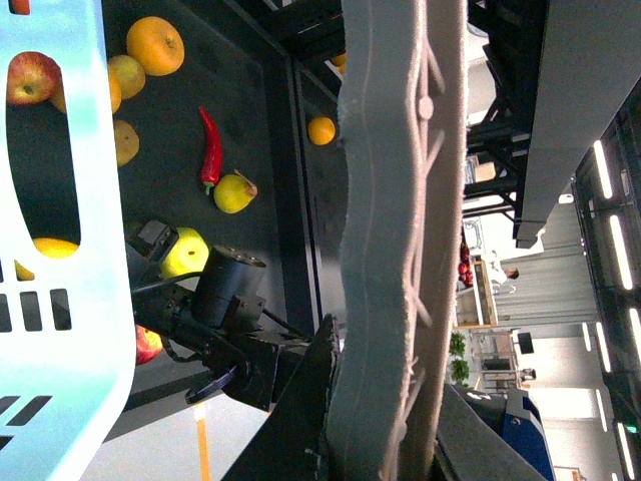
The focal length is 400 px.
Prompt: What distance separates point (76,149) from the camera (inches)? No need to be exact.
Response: That's 9 in.

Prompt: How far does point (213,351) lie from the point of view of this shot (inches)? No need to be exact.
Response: The depth is 14 in.

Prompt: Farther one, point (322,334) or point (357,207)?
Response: The more distant is point (322,334).

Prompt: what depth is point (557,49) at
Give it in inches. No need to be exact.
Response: It's about 15 in away.

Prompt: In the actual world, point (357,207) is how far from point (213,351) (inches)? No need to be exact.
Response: Around 13 in.

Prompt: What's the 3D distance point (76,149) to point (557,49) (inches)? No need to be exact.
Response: Close to 17 in.

